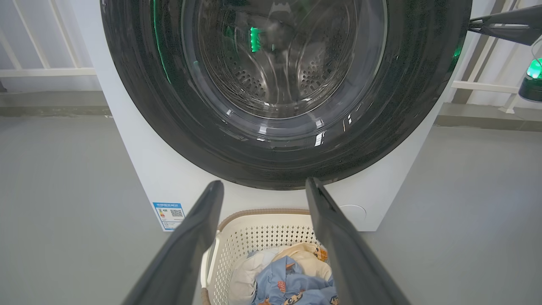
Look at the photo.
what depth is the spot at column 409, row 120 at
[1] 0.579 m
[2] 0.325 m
2
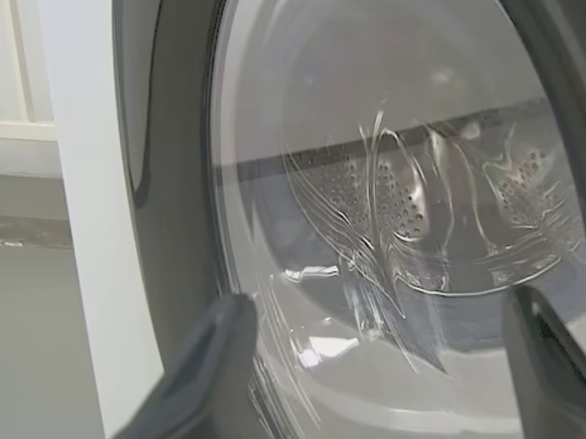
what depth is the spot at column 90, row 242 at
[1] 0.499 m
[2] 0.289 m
1
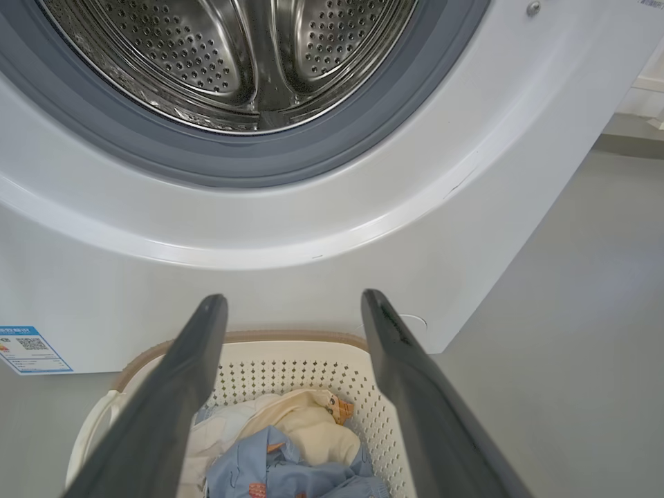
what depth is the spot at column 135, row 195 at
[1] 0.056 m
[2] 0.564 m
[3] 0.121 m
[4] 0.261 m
4
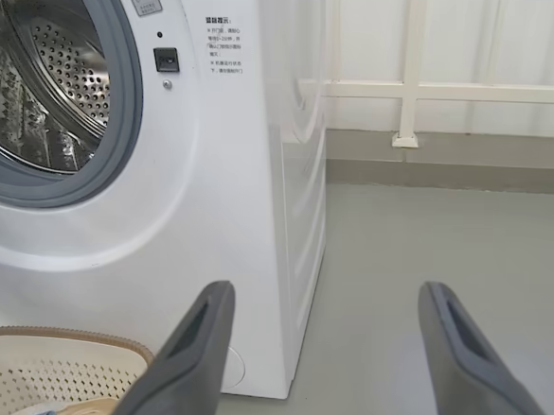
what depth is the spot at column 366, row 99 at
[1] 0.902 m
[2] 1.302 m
2
